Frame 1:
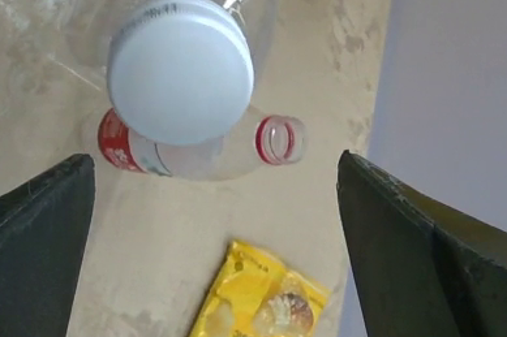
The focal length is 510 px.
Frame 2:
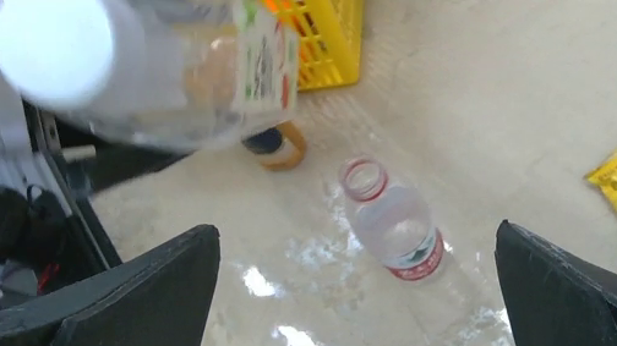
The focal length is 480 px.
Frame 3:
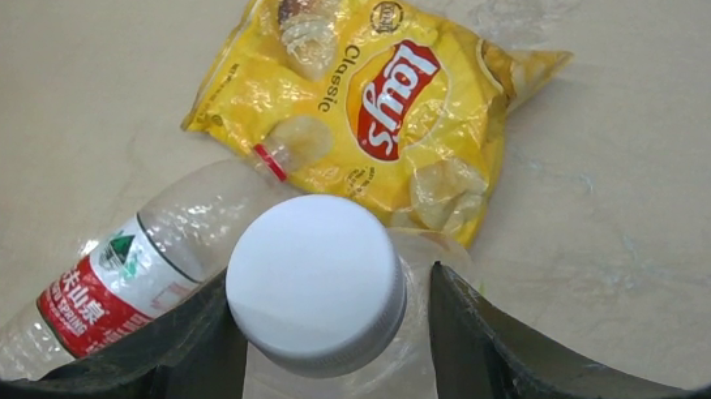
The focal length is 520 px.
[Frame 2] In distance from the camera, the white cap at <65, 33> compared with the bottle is closer.
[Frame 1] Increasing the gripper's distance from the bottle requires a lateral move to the right.
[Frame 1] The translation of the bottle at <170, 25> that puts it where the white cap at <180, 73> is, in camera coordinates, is 2 mm right, 12 mm down and 4 mm forward.
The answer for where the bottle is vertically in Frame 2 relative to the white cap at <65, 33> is down.
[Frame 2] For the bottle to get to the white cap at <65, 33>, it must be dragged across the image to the left.
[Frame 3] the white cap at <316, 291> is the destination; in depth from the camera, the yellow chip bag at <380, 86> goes closer
